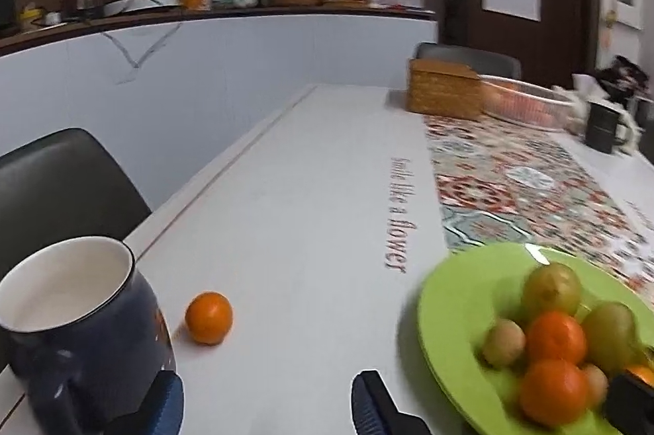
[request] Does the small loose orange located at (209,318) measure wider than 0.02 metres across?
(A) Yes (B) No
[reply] A
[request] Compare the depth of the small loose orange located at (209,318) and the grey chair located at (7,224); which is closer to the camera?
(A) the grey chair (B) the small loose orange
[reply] B
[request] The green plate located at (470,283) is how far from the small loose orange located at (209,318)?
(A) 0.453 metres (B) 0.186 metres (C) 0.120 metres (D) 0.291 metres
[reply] B
